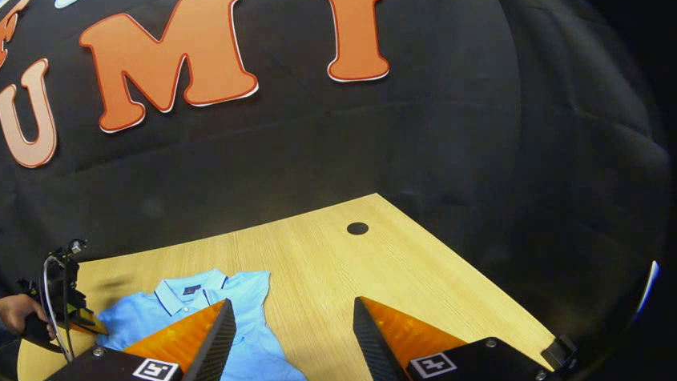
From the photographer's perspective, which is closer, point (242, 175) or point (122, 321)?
point (122, 321)

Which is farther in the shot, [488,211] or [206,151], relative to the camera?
[488,211]

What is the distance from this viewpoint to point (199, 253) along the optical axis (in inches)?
21.37

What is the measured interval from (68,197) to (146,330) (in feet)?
1.428

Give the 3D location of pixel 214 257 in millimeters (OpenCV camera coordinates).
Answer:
(-284, 180, 531)

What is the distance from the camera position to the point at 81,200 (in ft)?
1.285

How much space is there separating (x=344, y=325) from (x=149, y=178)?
52.1 centimetres

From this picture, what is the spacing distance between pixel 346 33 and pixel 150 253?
0.788 m

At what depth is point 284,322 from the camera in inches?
14.10

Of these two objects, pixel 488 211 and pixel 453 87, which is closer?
pixel 453 87

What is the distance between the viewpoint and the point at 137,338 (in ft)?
0.884

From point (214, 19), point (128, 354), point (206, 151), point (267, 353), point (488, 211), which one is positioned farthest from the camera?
point (488, 211)

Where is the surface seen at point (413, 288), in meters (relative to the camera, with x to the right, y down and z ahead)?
(0.138, 0.190, 0.409)

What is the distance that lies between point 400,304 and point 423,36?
66.6 cm

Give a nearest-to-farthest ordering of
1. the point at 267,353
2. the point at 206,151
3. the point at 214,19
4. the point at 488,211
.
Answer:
the point at 267,353 → the point at 214,19 → the point at 206,151 → the point at 488,211

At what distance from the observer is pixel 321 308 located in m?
0.386

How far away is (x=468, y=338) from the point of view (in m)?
0.288

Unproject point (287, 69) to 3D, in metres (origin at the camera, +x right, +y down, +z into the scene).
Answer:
(-0.090, -0.273, 0.450)

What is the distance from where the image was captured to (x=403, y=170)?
2.382 ft

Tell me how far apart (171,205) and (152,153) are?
0.513 feet

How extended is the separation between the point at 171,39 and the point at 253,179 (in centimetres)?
39.5

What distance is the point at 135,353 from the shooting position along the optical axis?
5.9 cm

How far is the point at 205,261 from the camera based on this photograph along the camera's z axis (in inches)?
20.25
